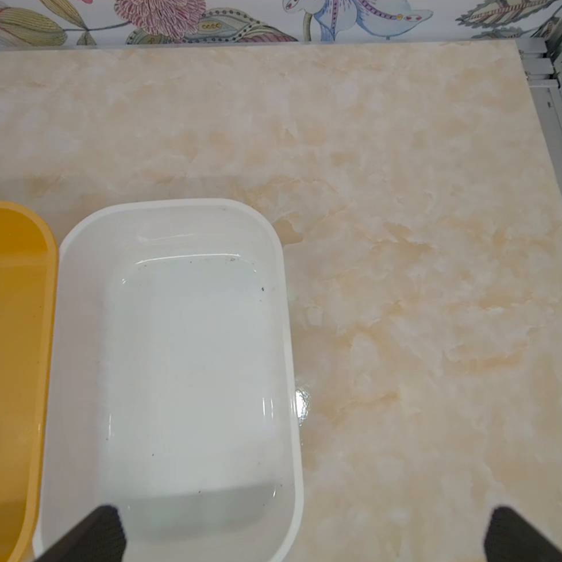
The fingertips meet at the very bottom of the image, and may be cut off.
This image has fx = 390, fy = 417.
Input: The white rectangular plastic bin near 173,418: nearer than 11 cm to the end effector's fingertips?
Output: no
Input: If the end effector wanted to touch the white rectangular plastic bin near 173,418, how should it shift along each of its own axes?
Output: 10.8 cm to the left; 12.0 cm down; 17.9 cm forward
